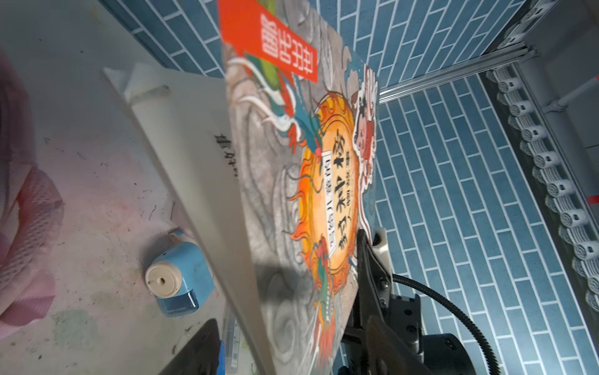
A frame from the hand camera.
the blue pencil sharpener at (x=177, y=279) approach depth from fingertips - 15.2 cm
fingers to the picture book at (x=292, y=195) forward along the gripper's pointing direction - 1.4 cm
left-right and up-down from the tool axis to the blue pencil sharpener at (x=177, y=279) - left by 15.1 cm, then down by 12.4 cm
